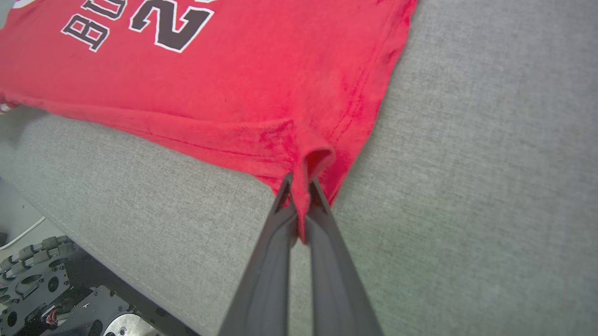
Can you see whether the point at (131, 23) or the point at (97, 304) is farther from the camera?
the point at (97, 304)
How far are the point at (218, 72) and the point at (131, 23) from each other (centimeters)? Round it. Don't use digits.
eleven centimetres
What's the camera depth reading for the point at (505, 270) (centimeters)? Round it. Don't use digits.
ten centimetres
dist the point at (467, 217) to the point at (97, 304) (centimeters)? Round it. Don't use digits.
fifty-four centimetres
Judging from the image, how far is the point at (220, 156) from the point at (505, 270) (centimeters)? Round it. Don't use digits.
sixteen centimetres
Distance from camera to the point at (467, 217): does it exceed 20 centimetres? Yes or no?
no
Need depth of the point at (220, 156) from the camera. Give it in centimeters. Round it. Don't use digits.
fourteen centimetres
